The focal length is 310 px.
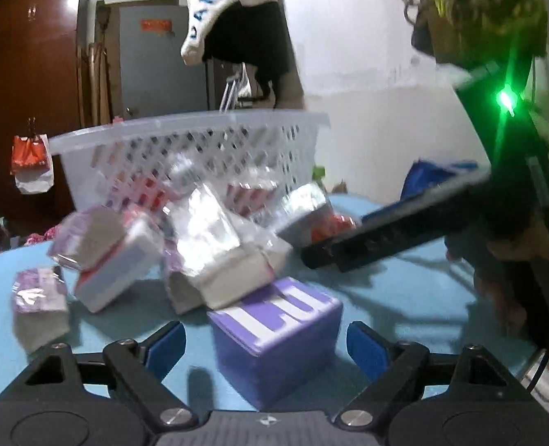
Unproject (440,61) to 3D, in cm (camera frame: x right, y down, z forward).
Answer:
(31.3, -31.5, 45.8)

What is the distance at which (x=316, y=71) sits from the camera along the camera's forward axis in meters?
1.125

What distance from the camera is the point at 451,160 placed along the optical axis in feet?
2.247

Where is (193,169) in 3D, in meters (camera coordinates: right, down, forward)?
(-0.073, -0.049, 0.268)

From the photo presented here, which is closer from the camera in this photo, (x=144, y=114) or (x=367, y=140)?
(x=367, y=140)

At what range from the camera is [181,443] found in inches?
1.83

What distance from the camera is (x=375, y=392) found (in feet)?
0.217

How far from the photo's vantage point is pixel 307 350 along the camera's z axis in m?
0.128

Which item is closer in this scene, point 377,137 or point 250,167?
point 250,167

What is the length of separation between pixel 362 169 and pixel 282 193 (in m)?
0.778

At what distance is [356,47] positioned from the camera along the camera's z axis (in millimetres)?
898

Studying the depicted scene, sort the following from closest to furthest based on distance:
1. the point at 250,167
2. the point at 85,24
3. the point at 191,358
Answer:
the point at 191,358
the point at 250,167
the point at 85,24

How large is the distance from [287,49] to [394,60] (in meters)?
0.635

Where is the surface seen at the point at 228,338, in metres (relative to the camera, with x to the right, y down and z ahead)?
(-0.019, 0.049, 0.122)

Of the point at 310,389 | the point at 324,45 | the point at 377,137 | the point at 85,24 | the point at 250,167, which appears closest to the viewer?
the point at 310,389

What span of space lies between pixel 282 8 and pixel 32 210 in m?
2.164

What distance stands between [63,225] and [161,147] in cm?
10.6

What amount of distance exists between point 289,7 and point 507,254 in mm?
1461

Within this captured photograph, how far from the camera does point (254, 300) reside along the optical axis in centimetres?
14.1

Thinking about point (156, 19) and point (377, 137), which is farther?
point (156, 19)

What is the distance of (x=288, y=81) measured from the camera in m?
1.322

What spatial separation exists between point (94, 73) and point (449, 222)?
2793mm

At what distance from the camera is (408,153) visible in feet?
2.688
